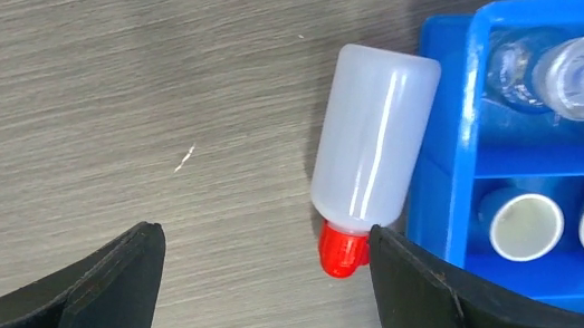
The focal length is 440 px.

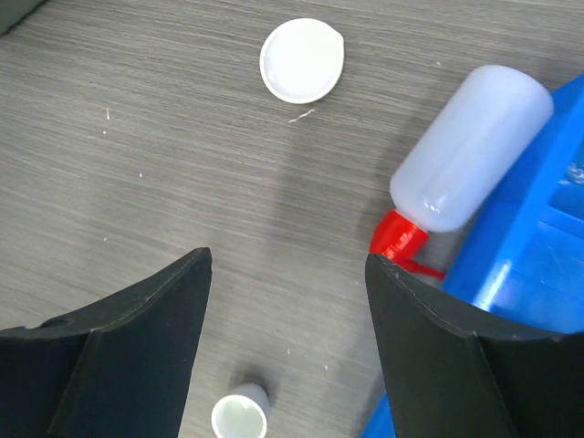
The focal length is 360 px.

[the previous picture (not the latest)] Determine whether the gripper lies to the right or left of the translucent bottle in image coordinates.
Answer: left
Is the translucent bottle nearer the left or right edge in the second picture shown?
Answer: right
